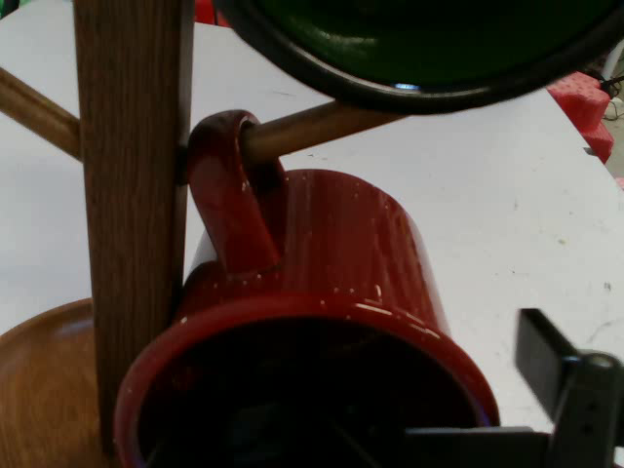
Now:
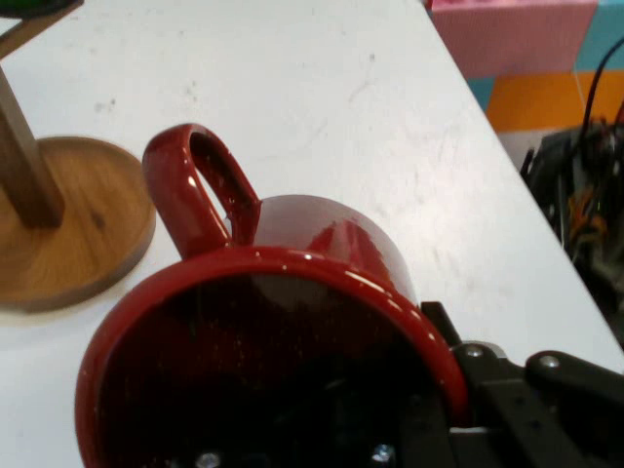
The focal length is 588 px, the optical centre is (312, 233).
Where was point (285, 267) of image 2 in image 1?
moved
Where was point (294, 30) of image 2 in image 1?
[494, 227]
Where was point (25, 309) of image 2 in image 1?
out of view
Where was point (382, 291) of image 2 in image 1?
moved
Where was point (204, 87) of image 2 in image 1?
hidden
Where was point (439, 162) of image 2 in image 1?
out of view
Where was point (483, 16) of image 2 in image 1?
out of view
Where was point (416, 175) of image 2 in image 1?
out of view
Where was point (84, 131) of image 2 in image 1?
hidden
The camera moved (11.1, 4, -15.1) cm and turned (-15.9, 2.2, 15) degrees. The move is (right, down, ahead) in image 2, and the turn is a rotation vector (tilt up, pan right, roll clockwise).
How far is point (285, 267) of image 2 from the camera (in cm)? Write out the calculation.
In image 1: it moved, so can't triangulate
Estimated depth ≈ 11.9 cm
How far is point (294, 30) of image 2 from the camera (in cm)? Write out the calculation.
In image 1: (494, 227)
Lens distortion: small
Corrected for the turn = (494, 227) rotated by (15.9, -2.2, -15) degrees = (449, 15)
Parallax in x = 449 − 294 = 155 px
Pixels from centre = 449 − 312 = 137 px
Depth = (focal length × move right − pixels from centre × move ahead) ÷ parallax = (588 × 11.1 − 137 × (-15.1)) ÷ 155 = (6526.8 − (-2068.7)) ÷ 155 = 8595.5 ÷ 155 = 55.5 cm
